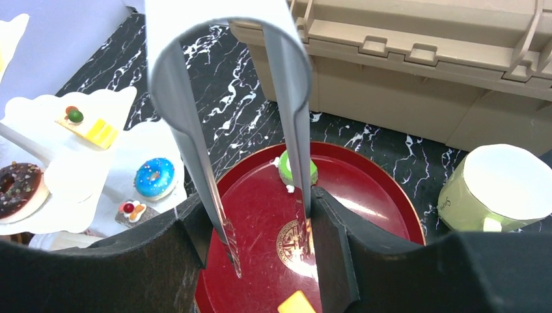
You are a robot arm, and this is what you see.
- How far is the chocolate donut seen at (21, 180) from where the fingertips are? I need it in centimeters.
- about 31.2 centimeters
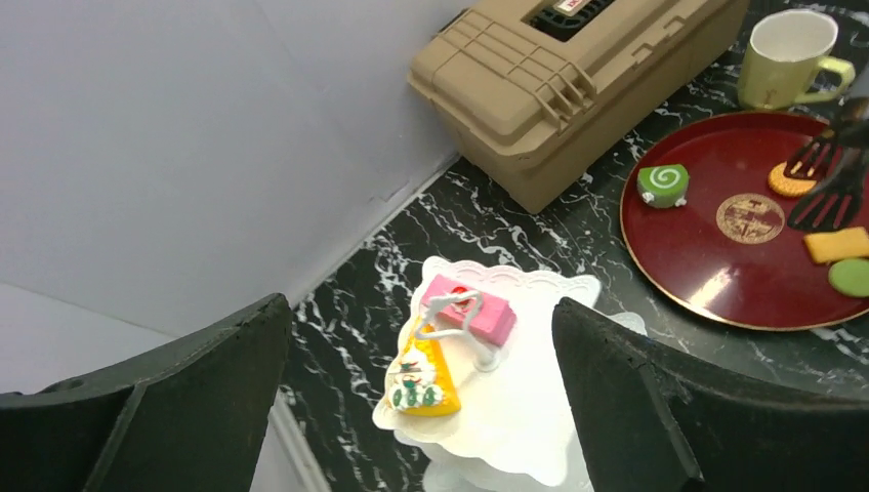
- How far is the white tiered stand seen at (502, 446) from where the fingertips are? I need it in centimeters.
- about 19.9 centimeters
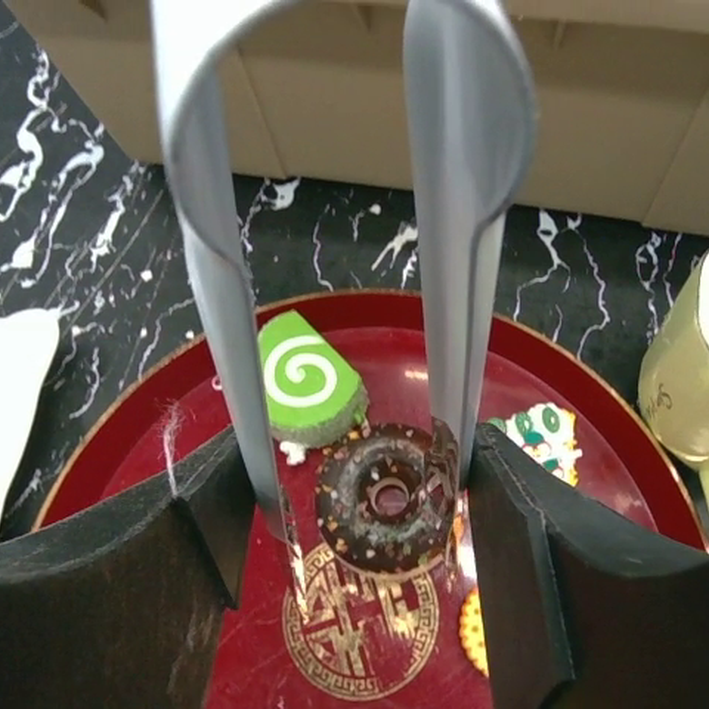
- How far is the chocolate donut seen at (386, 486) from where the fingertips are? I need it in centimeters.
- about 13.6 centimeters
